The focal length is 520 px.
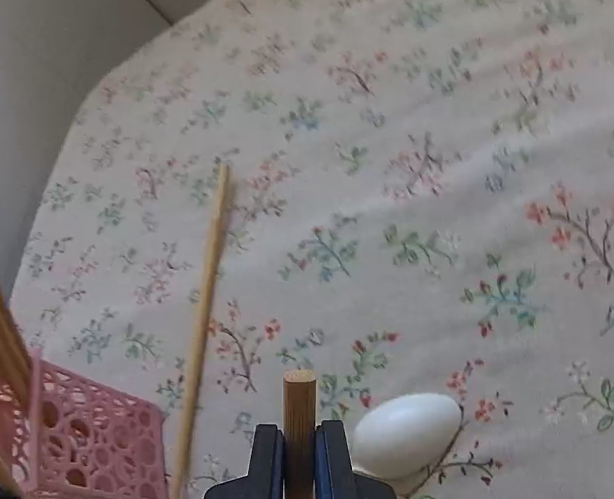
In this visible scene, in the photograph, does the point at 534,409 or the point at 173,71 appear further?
the point at 173,71

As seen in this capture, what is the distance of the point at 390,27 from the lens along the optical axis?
383 millimetres

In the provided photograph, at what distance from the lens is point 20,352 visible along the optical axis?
0.752ft

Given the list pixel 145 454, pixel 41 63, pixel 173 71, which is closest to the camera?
pixel 145 454

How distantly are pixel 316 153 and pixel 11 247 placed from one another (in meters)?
0.449

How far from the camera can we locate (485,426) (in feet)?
0.705

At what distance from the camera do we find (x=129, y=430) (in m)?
0.281

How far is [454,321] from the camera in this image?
0.247 meters

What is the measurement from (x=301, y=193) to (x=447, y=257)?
0.118 meters

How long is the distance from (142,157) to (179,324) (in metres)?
0.206

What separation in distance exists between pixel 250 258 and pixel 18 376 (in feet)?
0.532

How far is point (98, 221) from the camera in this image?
1.526ft

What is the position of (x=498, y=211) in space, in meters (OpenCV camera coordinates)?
(0.099, -0.021, 0.260)

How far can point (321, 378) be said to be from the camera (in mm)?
269

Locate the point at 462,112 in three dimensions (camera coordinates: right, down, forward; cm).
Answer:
(9.6, -8.6, 30.9)

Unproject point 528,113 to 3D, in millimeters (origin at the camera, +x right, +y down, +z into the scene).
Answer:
(129, -82, 282)

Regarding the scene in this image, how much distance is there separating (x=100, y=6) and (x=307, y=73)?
66.7 cm

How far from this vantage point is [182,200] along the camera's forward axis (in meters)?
0.410

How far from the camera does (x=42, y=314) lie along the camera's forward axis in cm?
43.5

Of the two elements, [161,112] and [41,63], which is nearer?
[161,112]

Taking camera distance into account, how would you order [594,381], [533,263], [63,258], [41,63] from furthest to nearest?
[41,63]
[63,258]
[533,263]
[594,381]

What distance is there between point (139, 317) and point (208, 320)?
0.068m

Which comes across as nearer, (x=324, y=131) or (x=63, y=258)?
(x=324, y=131)
